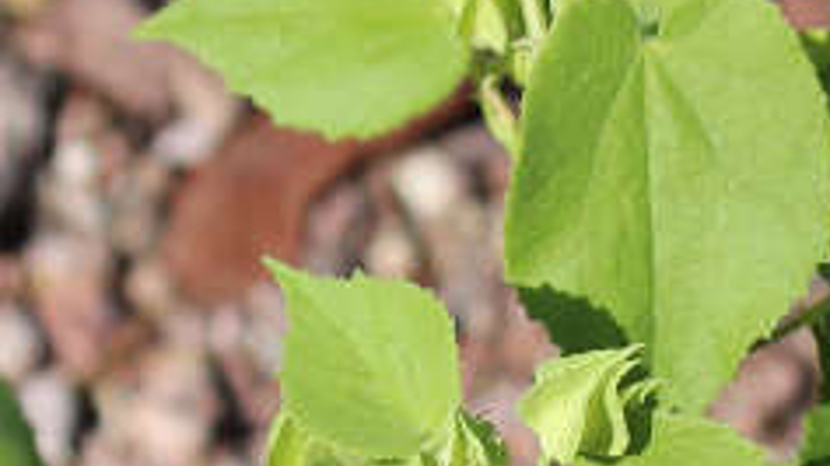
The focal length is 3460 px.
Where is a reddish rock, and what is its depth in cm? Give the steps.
Location: (260, 201)
Endpoints: (169, 264), (460, 92)
Span in the image = sqrt((460 - 169)^2 + (264 - 92)^2) = 338 px
True span: about 6.6 cm
Depth = focal length * true span / span in the image = 3460 * 6.6 / 338 = 67.6 cm
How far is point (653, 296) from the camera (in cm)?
36.5
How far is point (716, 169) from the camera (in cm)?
36.4
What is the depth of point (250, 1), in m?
0.39
